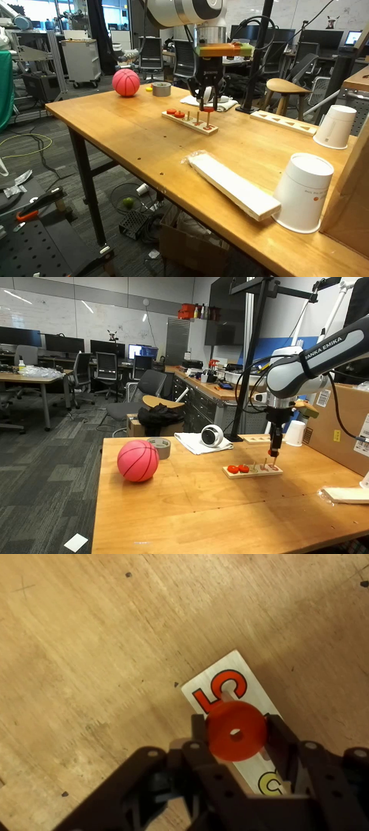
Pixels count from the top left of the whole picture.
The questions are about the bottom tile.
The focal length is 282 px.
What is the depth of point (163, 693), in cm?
23.5
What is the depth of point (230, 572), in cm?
21.5
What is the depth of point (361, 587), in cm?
21.4
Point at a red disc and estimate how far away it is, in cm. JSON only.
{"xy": [230, 715], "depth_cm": 15.8}
